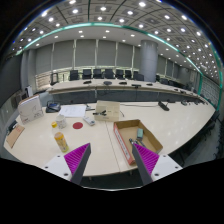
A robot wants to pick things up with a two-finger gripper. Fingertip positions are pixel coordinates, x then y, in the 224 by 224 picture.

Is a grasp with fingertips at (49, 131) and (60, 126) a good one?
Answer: Yes

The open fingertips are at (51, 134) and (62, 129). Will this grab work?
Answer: No

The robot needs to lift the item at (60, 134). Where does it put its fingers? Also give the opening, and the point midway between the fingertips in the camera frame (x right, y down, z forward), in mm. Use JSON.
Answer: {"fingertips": [[50, 132], [60, 126]], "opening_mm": 63, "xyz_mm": [-290, 90, 373]}

